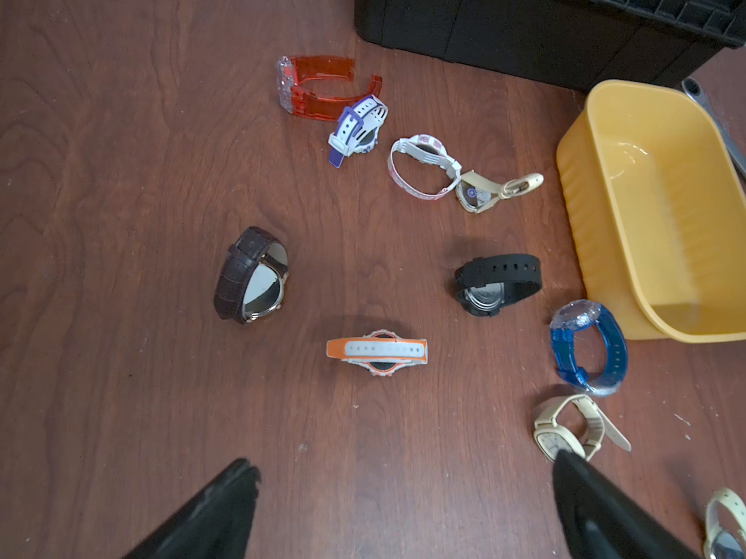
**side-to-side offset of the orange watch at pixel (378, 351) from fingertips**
That's 2.3 cm left.

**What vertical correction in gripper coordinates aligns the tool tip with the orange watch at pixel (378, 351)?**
Go 5.1 cm down.

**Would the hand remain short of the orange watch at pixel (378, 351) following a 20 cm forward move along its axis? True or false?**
false

